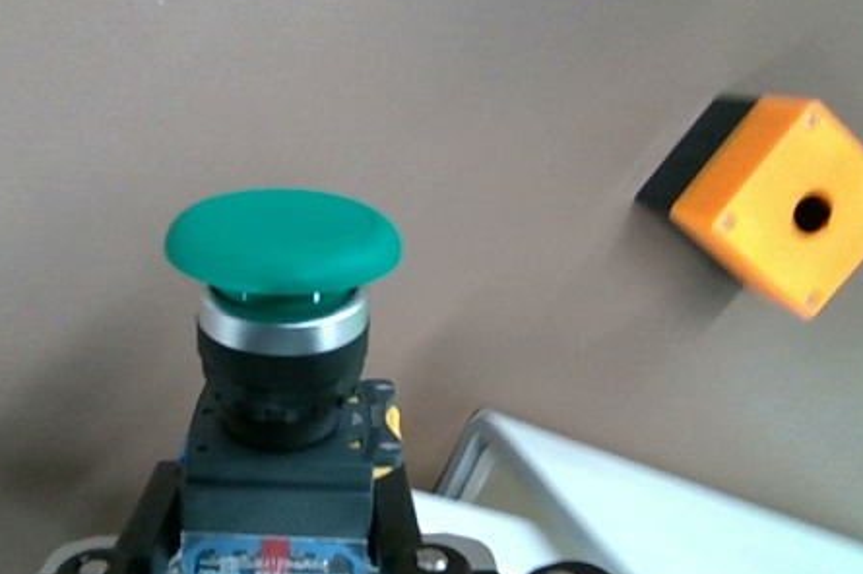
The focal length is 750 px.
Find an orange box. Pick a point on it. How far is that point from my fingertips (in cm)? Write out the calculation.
Where the fingertips would meet: pixel (279, 499), depth ~ 16.4 cm
Orange box: pixel (778, 202), depth ~ 33.8 cm
Forward = object depth - fingertip depth = 33.8 - 16.4 = 17.4 cm
Right of the fingertips ~ 21.5 cm
Down from the fingertips ~ -7.0 cm
Straight-line distance = sqrt(forward**2 + right**2 + down**2) = sqrt(17.4**2 + 21.5**2 + (-7.0)**2) = 28.5 cm
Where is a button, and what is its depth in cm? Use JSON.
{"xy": [282, 243], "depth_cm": 11.9}
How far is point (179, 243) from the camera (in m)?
0.121
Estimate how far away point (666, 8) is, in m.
0.370
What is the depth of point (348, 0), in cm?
34.5
